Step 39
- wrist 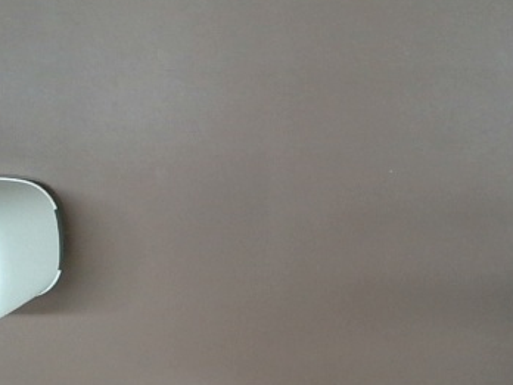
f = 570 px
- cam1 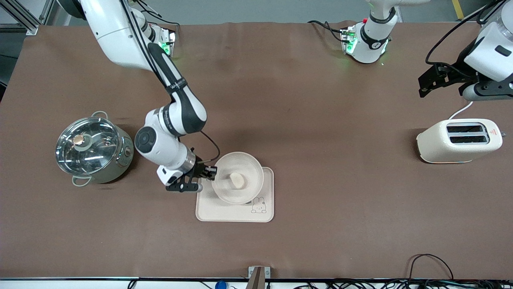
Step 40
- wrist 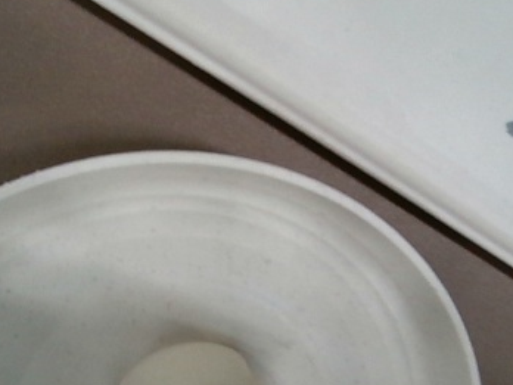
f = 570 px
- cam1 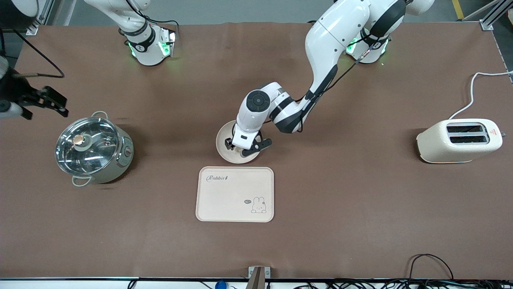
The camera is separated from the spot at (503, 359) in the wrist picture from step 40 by 20 cm.
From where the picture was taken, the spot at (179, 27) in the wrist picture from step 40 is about 16 cm away.
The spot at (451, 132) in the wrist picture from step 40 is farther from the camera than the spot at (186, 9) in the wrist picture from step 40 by 3 cm.
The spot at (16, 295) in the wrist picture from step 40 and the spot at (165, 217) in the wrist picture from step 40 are 5 cm apart.
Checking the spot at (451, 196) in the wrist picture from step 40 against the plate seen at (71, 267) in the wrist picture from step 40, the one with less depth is the plate seen at (71, 267) in the wrist picture from step 40.
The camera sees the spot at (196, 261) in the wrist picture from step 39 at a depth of 65 cm.
